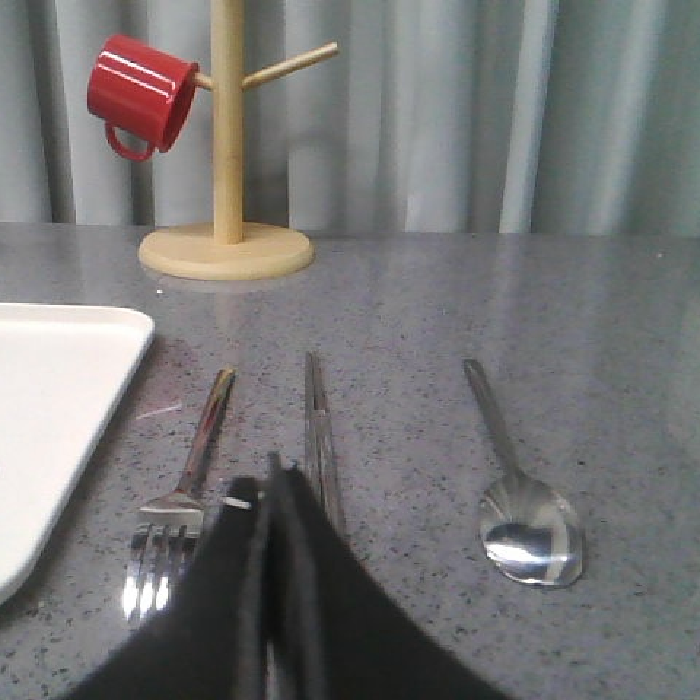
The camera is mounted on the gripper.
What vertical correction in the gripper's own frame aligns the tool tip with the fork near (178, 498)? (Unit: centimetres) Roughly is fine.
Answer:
The up/down move of the end effector in its own frame that lines it up with the fork near (178, 498) is 9 centimetres down.
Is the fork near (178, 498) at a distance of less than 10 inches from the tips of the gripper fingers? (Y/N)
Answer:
Y
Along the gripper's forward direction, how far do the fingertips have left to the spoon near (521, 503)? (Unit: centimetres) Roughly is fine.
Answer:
That'd be 14 centimetres.
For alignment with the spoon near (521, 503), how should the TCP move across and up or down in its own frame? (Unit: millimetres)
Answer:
Move the gripper 97 millimetres right and 87 millimetres down.
